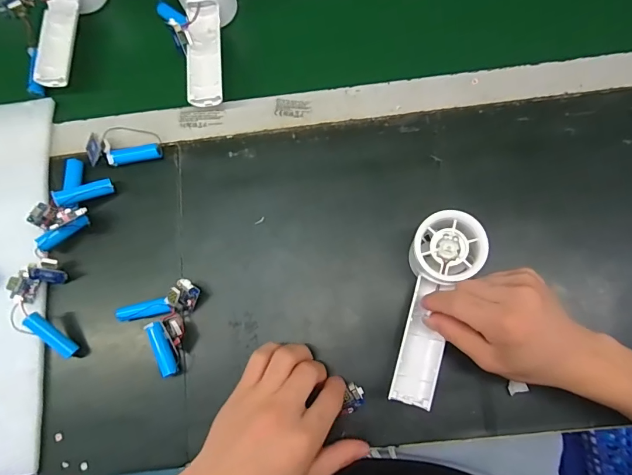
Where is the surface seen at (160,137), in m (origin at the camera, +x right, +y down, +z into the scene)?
(-0.156, -0.100, 0.425)

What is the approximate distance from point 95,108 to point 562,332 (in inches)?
20.28

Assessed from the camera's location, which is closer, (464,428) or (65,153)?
(464,428)

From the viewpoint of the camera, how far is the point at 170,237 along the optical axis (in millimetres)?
404

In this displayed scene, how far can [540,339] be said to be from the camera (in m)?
0.266

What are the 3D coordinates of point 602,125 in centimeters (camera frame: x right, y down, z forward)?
(27.4, -10.7, 37.7)

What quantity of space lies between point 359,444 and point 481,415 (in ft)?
0.370

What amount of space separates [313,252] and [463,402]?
0.189 m

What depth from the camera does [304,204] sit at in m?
0.388

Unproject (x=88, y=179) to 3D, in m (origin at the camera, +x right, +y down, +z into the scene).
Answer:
(-0.227, -0.057, 0.422)

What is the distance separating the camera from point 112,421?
0.369m

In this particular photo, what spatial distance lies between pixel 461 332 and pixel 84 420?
1.131 ft

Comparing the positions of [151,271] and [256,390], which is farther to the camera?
[151,271]

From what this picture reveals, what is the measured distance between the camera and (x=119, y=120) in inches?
17.28

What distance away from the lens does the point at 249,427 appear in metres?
0.282

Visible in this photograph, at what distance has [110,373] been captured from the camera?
1.247ft

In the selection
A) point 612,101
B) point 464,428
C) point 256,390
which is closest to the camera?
point 256,390

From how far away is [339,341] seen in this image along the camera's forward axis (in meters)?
0.365

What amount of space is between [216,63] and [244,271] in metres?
0.210

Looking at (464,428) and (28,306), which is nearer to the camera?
(464,428)

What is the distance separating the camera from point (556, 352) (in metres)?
0.267

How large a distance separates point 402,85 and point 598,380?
1.017ft

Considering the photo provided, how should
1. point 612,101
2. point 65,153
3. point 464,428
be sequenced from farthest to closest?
point 65,153 → point 612,101 → point 464,428
